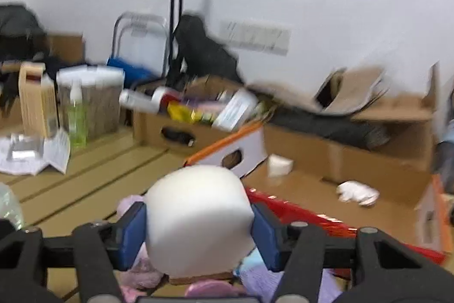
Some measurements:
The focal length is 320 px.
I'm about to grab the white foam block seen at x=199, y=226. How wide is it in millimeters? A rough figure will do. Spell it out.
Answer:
Forty-two millimetres
